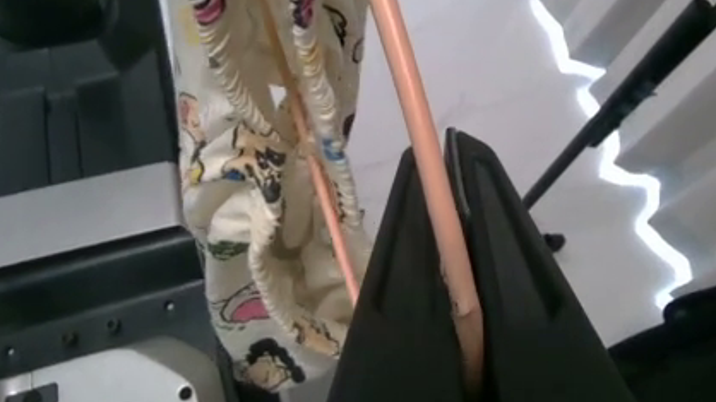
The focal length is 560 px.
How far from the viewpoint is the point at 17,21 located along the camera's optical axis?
39.4 centimetres

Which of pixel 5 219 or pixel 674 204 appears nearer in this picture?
pixel 5 219

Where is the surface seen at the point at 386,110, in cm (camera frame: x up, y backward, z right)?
(22.5, -134.9, 7.3)

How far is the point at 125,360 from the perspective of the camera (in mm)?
344

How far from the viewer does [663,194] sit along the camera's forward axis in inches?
50.78

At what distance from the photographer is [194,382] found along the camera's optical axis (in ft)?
1.12

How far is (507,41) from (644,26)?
354 mm

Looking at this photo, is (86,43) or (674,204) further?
(674,204)

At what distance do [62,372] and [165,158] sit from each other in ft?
0.48

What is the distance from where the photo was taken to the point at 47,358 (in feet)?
1.18

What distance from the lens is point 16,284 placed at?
14.10 inches

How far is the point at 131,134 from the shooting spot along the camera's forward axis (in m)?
0.40

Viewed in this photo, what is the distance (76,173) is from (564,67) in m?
1.38

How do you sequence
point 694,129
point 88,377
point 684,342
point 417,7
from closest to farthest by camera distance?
point 88,377
point 684,342
point 694,129
point 417,7

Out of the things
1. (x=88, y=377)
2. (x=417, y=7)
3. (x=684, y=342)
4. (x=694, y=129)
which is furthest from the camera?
(x=417, y=7)

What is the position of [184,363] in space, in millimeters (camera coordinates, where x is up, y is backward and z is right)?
(-98, -349, -104)

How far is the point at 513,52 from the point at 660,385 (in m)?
1.05

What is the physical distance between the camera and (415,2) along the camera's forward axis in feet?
4.95

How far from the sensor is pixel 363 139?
51.54 inches

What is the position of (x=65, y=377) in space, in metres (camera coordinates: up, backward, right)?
(-0.102, -0.340, -0.169)

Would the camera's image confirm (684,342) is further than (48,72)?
Yes

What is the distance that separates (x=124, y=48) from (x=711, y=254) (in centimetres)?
123.6

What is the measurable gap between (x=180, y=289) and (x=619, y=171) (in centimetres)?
124.2
